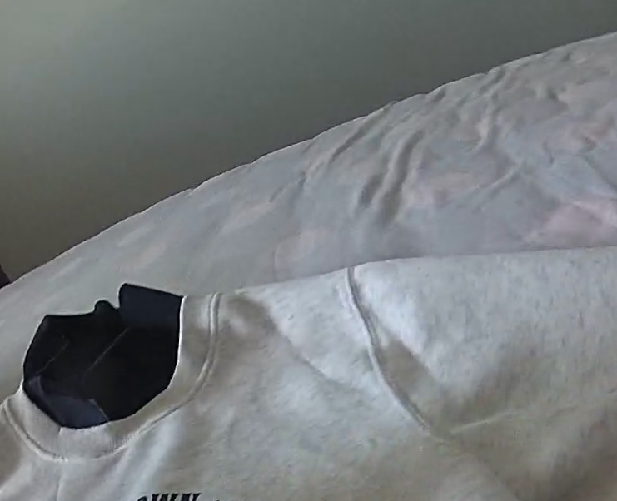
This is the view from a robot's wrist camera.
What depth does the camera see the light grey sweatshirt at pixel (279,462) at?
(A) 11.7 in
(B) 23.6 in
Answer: A
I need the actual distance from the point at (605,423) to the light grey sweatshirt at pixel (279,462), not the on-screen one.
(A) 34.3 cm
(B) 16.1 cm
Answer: B
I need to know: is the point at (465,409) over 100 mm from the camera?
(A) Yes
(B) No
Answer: A
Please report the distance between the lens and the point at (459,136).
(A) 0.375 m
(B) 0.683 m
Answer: B
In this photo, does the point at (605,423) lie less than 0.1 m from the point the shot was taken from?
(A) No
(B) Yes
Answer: A
